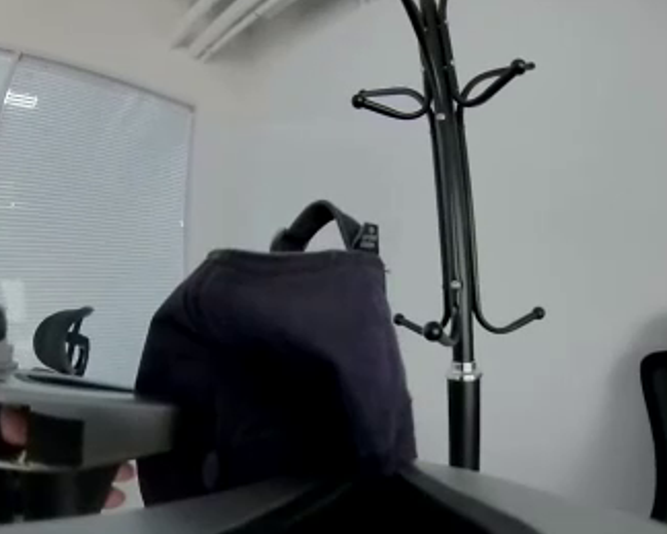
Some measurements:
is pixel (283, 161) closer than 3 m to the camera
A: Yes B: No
A: Yes
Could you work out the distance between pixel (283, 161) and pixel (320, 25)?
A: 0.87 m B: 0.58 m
A: 0.87 m
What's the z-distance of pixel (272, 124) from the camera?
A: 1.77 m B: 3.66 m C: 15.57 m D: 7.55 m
A: 1.77 m
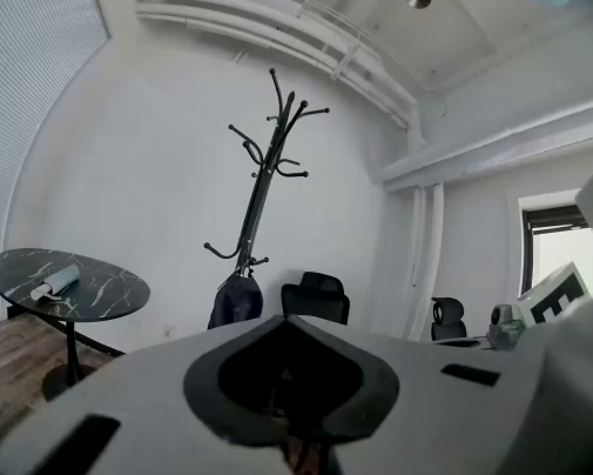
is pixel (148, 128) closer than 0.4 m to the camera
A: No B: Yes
A: No
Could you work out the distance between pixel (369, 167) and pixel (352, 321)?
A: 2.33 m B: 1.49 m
B: 1.49 m
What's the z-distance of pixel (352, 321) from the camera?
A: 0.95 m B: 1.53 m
B: 1.53 m
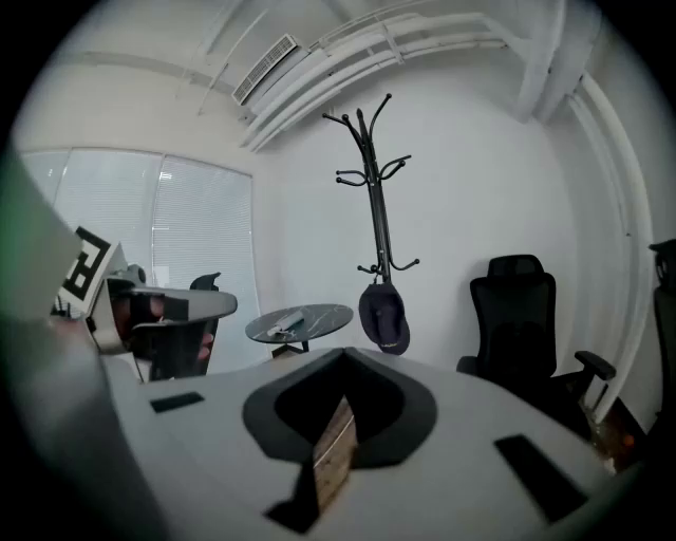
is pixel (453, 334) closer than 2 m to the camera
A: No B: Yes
B: Yes
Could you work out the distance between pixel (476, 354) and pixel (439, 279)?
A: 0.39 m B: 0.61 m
B: 0.61 m
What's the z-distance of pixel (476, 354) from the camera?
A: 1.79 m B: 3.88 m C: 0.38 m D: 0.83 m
D: 0.83 m
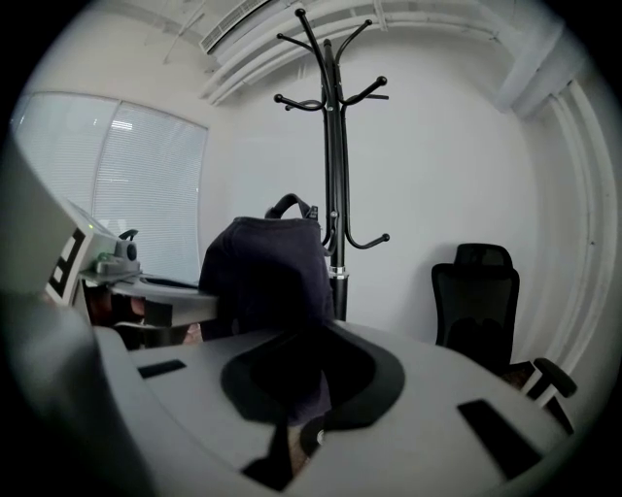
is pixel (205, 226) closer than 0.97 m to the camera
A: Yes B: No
B: No
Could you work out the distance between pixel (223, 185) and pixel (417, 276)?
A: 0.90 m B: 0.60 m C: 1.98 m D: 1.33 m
C: 1.98 m
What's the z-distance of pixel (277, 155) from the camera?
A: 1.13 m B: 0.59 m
A: 1.13 m
